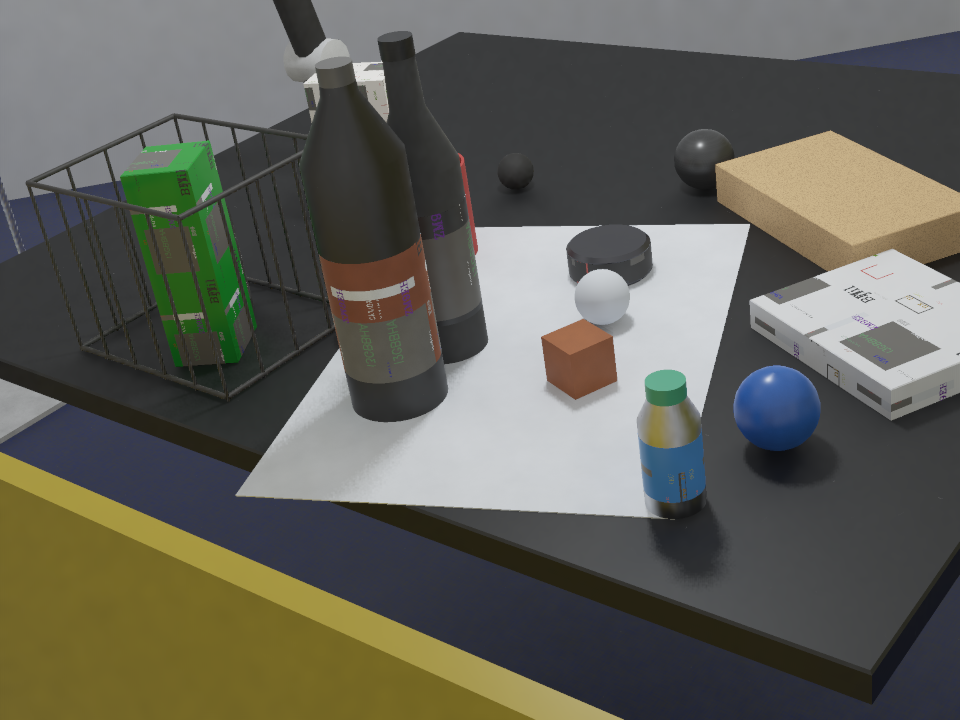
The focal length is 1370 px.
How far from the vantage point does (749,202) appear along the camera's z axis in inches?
56.38

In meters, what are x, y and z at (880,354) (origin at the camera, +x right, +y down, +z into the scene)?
(0.329, -0.005, 1.124)

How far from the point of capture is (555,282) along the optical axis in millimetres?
1386

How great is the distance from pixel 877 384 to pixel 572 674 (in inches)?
33.88

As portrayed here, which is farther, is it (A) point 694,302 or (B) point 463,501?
(A) point 694,302

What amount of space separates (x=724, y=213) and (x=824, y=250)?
0.178m

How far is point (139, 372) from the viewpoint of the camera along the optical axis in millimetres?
1348

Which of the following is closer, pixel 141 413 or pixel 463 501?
pixel 463 501

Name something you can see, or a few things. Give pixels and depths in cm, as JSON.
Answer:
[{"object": "bottle", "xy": [436, 203], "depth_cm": 119.6}]

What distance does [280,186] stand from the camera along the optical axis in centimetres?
173.1

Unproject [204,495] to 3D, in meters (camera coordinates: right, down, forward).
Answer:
(-0.470, 0.231, 2.332)

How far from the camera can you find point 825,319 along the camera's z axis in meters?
1.186

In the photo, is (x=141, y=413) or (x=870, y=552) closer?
(x=870, y=552)

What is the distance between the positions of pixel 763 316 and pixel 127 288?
0.716 meters

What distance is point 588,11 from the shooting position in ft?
12.085

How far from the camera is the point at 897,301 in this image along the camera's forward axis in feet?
3.923

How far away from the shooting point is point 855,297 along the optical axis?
3.978 feet

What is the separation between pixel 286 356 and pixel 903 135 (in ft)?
2.541
